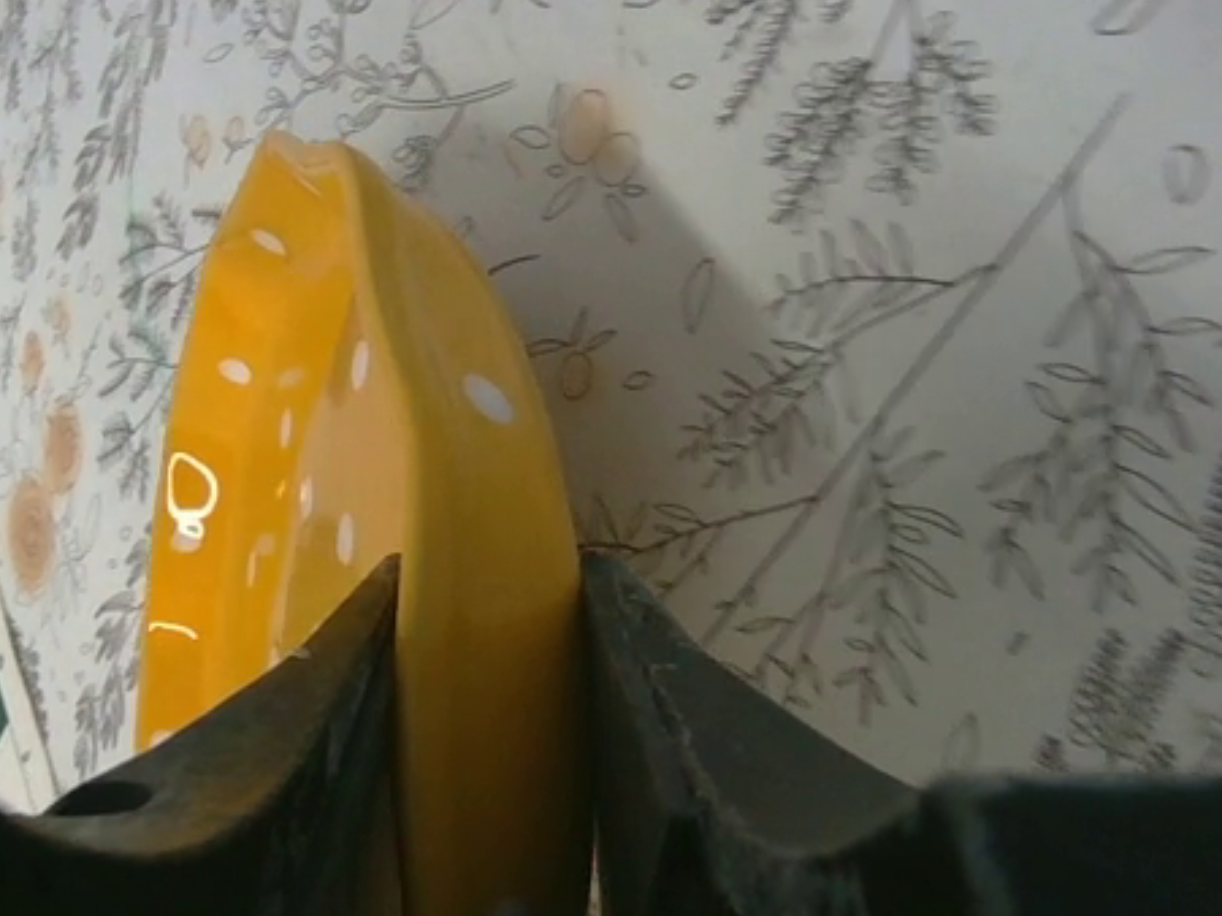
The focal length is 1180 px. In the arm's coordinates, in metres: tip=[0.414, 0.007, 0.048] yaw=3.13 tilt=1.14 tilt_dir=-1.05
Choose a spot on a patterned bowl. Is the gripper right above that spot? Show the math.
Patterned bowl: at (293, 451)
Spot straight below the gripper: (723, 562)
Gap right in the image ≈ -0.086 m
Gap up in the image ≈ 0.018 m
Image right, in the arm's axes = (cos(yaw), sin(yaw)) = (cos(3.13), sin(3.13)) = (-1.000, 0.012)
Image up, in the arm's axes = (-sin(yaw), cos(yaw)) = (-0.012, -1.000)
Move = gap right × image right + gap up × image up = -0.086 × (-1.000, 0.012) + 0.018 × (-0.012, -1.000) = (0.086, -0.019) m
Target = tip + move = (0.414, 0.007) + (0.086, -0.019) = (0.500, -0.012) m
Length of the move = √(0.086² + (-0.019)²) = 0.088 m
Lined up (within 0.02 m)? 0.088 ≥ 0.02, so no
